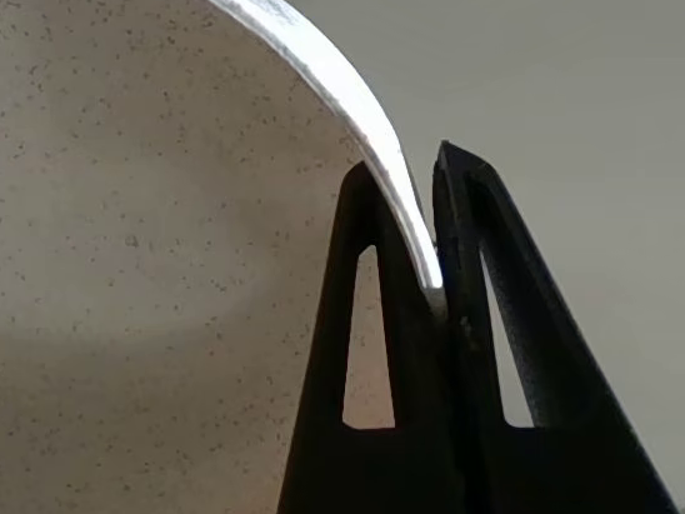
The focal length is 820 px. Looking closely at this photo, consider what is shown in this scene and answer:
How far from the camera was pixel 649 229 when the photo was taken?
0.233 m

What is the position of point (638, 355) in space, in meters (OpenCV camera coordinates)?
(0.096, 0.032, 0.263)

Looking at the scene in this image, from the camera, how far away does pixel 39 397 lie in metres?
0.186

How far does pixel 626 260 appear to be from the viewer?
242mm

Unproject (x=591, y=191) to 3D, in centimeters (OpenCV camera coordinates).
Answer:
(7.2, -1.9, 23.1)

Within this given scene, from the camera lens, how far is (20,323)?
0.603 ft

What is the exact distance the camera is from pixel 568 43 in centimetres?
20.6

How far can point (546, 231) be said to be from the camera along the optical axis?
0.798ft

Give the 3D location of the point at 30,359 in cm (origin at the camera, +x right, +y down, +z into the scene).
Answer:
(-7.0, 2.3, 18.5)

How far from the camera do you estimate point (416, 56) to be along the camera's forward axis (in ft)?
0.725

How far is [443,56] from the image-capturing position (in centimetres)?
21.9

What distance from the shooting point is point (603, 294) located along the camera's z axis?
25.2cm
